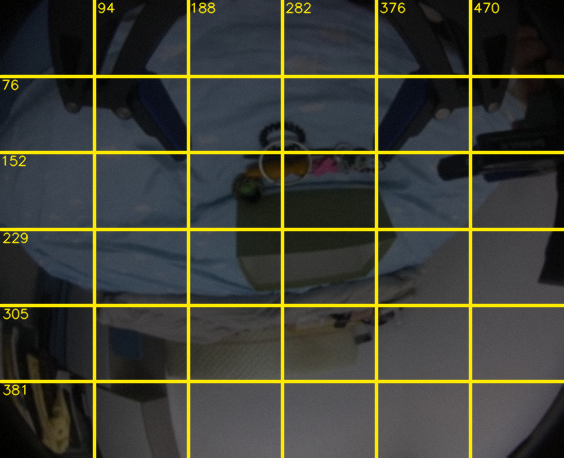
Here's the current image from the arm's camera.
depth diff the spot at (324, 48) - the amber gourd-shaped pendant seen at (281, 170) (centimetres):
-11.9
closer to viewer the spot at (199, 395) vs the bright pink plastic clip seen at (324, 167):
bright pink plastic clip seen at (324, 167)
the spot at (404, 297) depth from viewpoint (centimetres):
149.6
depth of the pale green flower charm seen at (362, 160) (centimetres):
28.4
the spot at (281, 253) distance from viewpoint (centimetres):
29.4
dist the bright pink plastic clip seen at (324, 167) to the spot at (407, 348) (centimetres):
199.5
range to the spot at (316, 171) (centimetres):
29.8
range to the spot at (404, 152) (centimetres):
29.1
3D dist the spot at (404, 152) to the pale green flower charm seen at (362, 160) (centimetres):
8.2
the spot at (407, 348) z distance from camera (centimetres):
147.5
